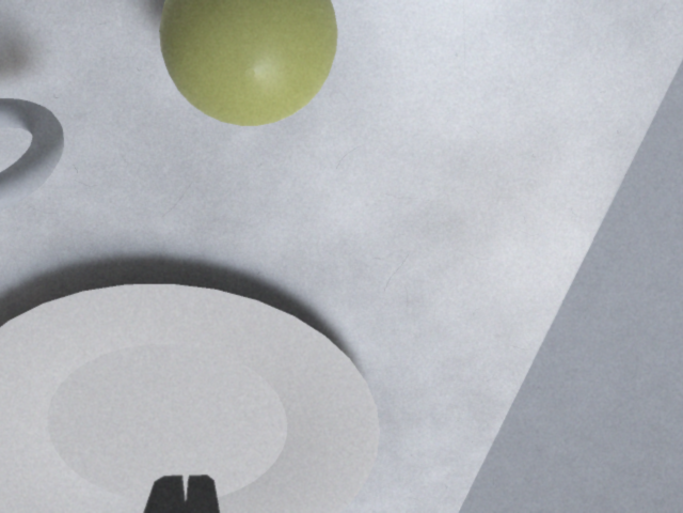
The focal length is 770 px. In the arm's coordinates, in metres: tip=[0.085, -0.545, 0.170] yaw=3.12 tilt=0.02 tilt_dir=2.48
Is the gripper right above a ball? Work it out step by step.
Ball: pixel (249, 55)
Spot straight below the gripper: (215, 62)
Offset right in the picture ≈ 0.010 m
Offset up in the picture ≈ 0.002 m
Picture right, in the arm's axes = (cos(yaw), sin(yaw)) = (cos(3.12), sin(3.12)) = (-1.000, 0.022)
Picture up, in the arm's axes = (-sin(yaw), cos(yaw)) = (-0.022, -1.000)
Move = offset right · picture right + offset up · picture up = 0.010 · (-1.000, 0.022) + 0.002 · (-0.022, -1.000) = (-0.010, -0.002) m
Goal = tip + move = (0.085, -0.545) + (-0.010, -0.002) = (0.075, -0.547) m
Length of the move = √((-0.010)² + (-0.002)²) = 0.010 m
Lined up (within 0.02 m)? 0.010 < 0.02, so yes
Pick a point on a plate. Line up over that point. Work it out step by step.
Plate: pixel (160, 406)
Spot straight below the gripper: (215, 62)
Offset right in the picture ≈ -0.037 m
Offset up in the picture ≈ -0.202 m
Picture right, in the arm's axes = (cos(yaw), sin(yaw)) = (cos(3.12), sin(3.12)) = (-1.000, 0.022)
Picture up, in the arm's axes = (-sin(yaw), cos(yaw)) = (-0.022, -1.000)
Move = offset right · picture right + offset up · picture up = -0.037 · (-1.000, 0.022) + (-0.202) · (-0.022, -1.000) = (0.041, 0.201) m
Goal = tip + move = (0.085, -0.545) + (0.041, 0.201) = (0.126, -0.344) m
Length of the move = √(0.041² + 0.201²) = 0.205 m
Lined up before the move (within 0.02 m)? 0.205 ≥ 0.02, so no
